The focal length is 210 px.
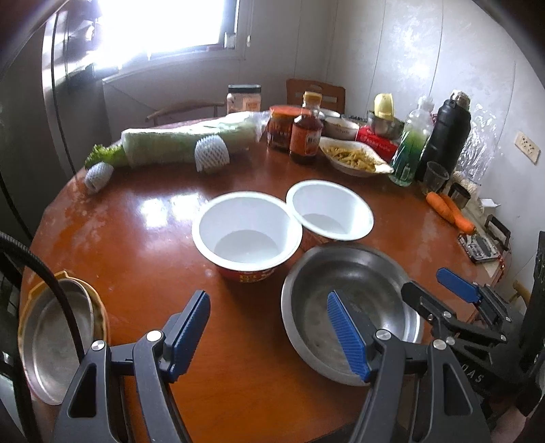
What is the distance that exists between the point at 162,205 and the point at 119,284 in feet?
0.474

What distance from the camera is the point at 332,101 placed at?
1.112m

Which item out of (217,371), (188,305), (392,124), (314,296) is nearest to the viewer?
(188,305)

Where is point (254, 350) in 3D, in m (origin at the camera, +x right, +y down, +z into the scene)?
(-0.015, 0.103, 0.172)

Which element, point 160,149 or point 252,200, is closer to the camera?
point 252,200

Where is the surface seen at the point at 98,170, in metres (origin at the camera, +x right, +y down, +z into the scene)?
(-0.337, -0.133, 0.290)

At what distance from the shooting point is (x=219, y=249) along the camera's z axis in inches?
9.54

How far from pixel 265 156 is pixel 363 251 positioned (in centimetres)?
31.0

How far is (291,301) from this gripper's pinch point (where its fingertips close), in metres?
0.040

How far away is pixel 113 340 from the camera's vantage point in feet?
0.494

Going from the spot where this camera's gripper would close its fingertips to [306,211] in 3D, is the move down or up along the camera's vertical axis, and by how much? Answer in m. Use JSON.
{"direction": "up", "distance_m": 0.072}

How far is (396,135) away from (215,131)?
447 millimetres

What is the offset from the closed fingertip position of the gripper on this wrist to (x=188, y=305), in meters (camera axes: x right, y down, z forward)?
(-0.042, 0.000, -0.032)

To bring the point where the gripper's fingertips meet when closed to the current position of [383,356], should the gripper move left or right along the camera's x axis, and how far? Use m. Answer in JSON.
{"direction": "right", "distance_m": 0.044}

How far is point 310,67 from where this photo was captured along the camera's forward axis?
108.4 cm

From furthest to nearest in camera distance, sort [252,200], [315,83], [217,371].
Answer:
1. [315,83]
2. [252,200]
3. [217,371]

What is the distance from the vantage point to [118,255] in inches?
8.76

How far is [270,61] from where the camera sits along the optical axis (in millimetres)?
999

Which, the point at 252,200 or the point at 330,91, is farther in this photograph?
the point at 330,91

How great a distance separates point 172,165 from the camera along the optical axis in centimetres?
38.3

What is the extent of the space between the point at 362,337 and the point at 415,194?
0.469 meters

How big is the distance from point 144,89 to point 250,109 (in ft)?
3.208

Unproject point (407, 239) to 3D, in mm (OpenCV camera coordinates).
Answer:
(227, 1, 294)

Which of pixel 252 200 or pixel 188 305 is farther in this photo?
pixel 252 200

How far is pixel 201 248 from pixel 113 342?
144mm

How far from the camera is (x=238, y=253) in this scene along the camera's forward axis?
0.807ft

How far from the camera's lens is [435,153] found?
0.374 meters
